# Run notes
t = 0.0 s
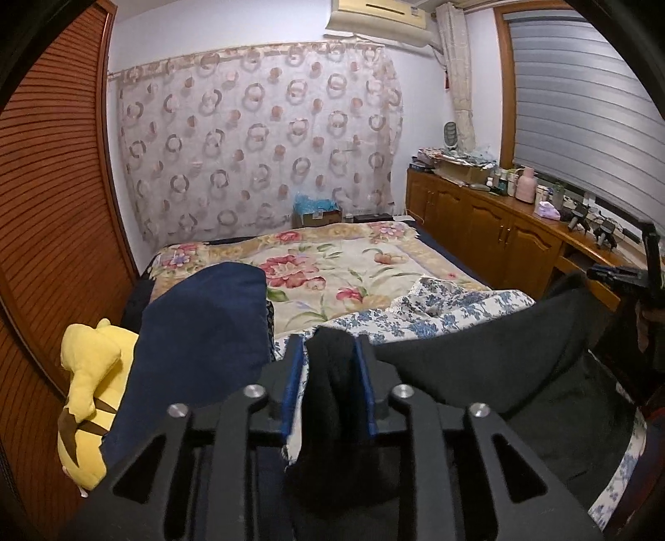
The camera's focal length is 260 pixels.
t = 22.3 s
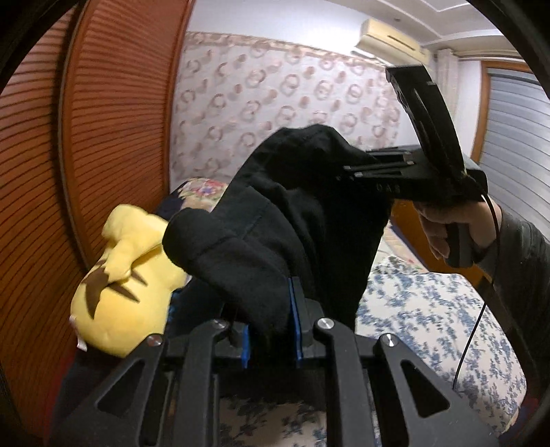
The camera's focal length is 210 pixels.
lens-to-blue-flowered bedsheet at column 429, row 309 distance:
0.31 m
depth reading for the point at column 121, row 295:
0.30 m
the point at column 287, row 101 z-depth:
1.71 m
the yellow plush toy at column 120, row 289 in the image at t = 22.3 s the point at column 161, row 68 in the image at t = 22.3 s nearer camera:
the yellow plush toy at column 120, row 289 in the image at t = 22.3 s
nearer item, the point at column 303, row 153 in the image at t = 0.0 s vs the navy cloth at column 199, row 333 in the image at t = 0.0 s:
the navy cloth at column 199, row 333 in the image at t = 0.0 s
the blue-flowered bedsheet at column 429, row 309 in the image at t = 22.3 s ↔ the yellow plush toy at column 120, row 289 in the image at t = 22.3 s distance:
0.60 m
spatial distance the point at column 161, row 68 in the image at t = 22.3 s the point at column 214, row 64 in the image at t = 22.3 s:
1.13 m
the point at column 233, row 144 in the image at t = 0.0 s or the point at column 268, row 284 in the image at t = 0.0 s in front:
the point at column 268, row 284 in the image at t = 0.0 s
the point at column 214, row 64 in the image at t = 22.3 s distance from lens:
1.47 m
